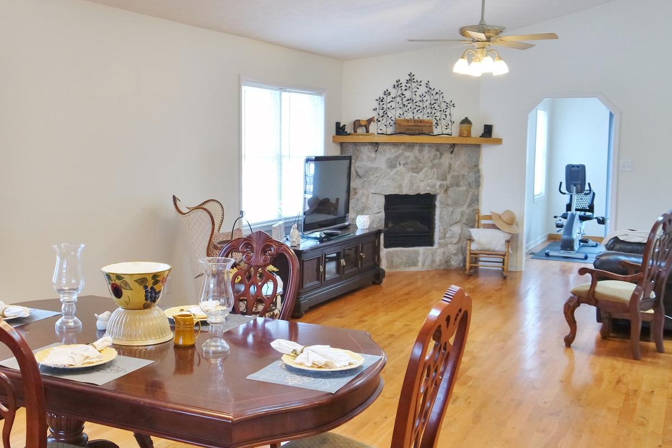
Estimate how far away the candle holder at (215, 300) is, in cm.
274.8
